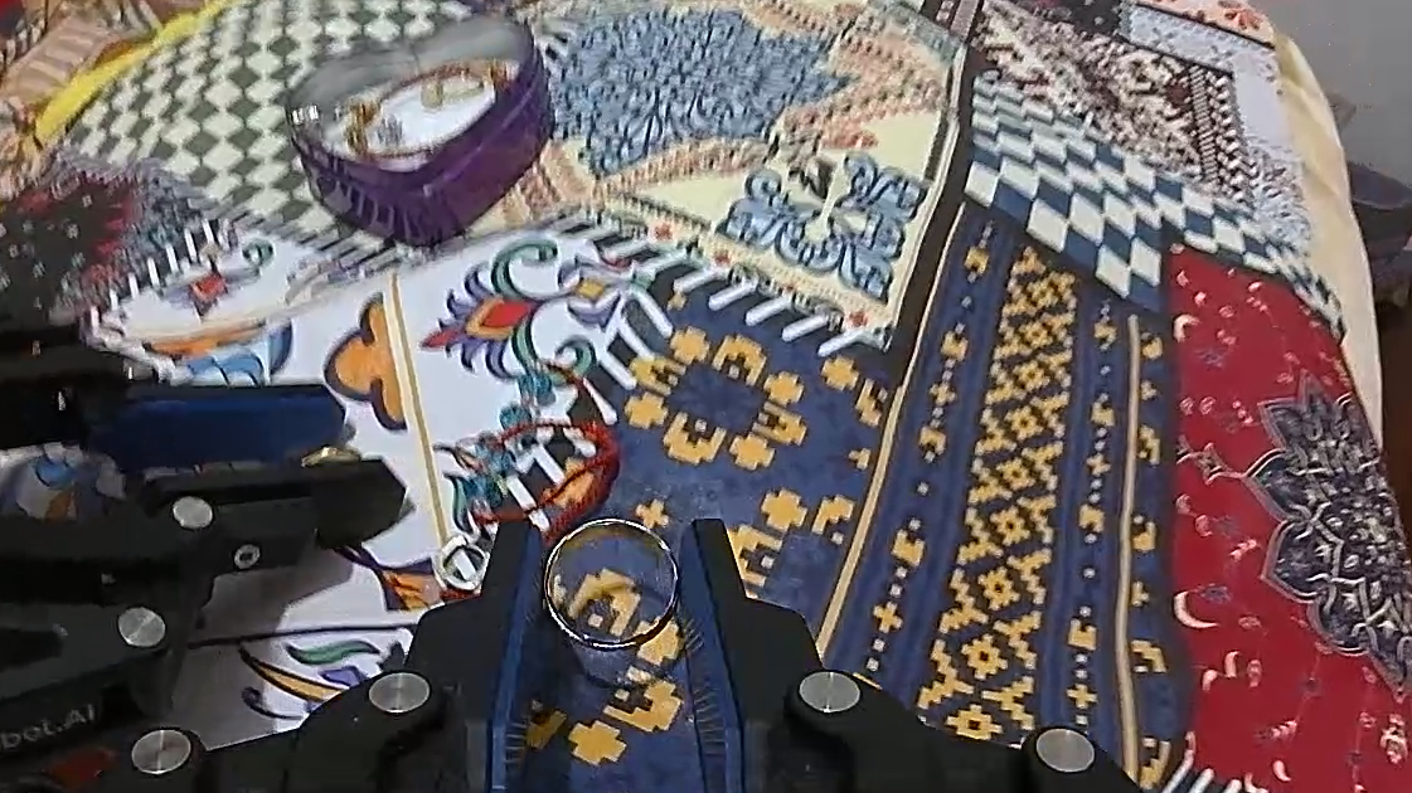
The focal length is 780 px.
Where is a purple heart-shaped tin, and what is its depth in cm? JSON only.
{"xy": [428, 151], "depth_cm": 24.5}
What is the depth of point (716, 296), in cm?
19.9
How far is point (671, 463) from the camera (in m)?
0.163
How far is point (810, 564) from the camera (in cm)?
14.6
